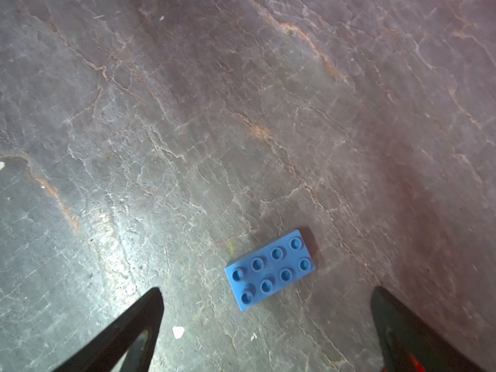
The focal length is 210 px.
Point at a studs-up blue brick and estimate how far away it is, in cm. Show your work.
Location: (267, 270)
Edges: (232, 289), (307, 250)
Apparent span = √((307 − 232)² + (289 − 250)²) = 85 px
Real span ≈ 6.4 cm
Distance = focal length × real span ÷ apparent span = 210 × 6.4 ÷ 85 = 15.8 cm
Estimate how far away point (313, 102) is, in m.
0.206
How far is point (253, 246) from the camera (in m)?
0.179
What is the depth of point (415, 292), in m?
0.186
